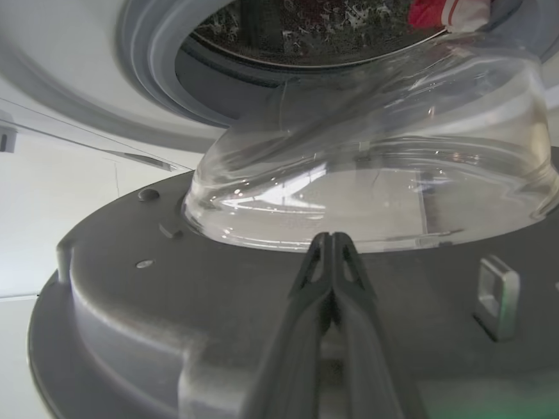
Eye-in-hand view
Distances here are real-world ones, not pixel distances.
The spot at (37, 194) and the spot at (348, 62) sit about 57.7 centimetres from each other.
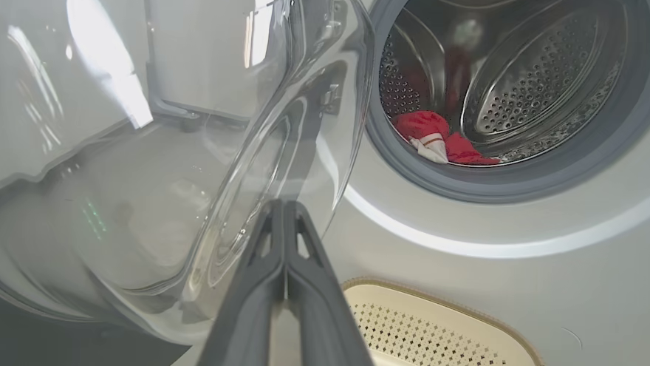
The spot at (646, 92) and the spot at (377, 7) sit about 29.6 centimetres from each other.
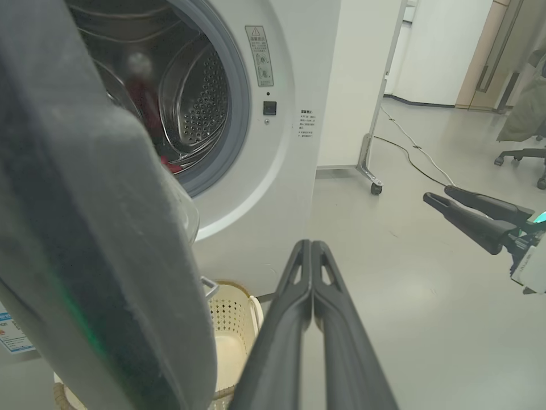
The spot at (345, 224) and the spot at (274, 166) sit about 68.5 centimetres from each other.
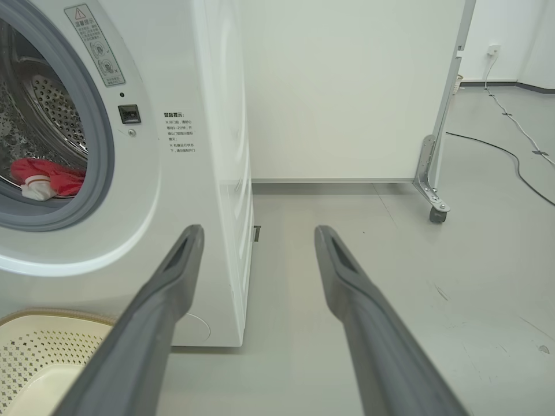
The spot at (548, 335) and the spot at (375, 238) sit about 43.0 centimetres from each other.
